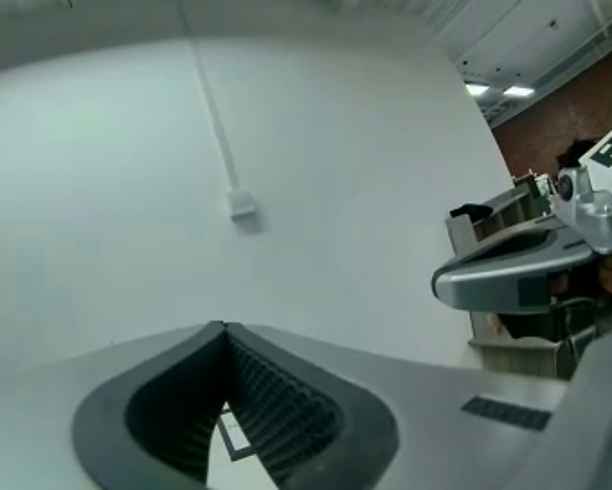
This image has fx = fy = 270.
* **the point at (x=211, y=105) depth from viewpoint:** 96.3 cm
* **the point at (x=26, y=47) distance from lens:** 58.6 cm
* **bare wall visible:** Yes
